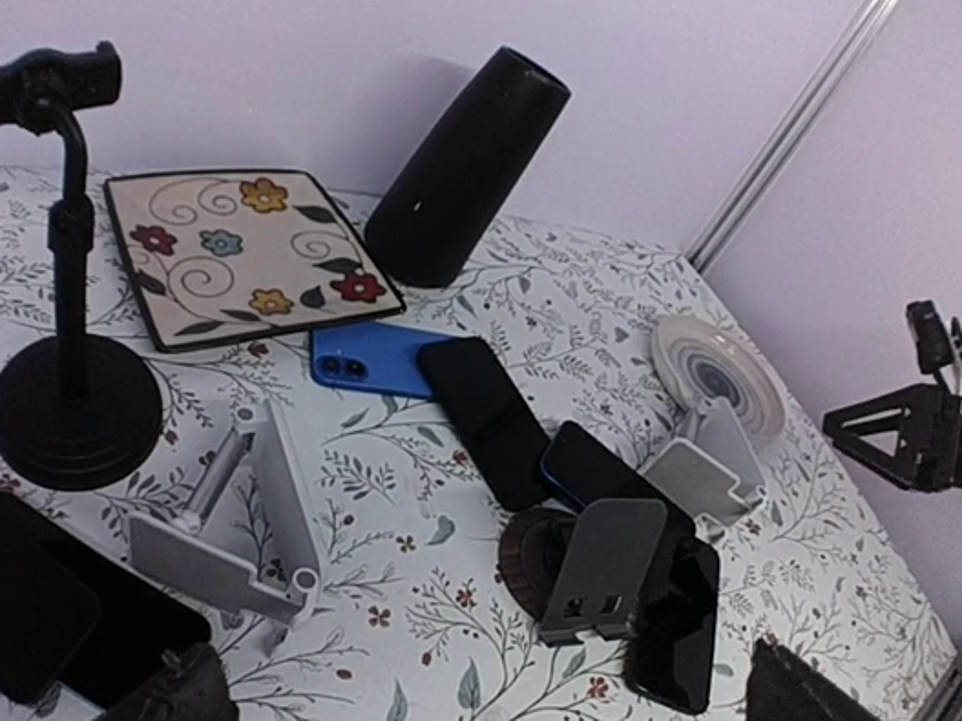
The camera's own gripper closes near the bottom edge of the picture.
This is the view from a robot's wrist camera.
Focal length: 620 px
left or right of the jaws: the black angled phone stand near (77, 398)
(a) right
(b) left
(b) left
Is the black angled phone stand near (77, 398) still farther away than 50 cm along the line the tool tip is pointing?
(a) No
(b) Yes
(a) No
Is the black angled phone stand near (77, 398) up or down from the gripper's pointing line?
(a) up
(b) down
(b) down
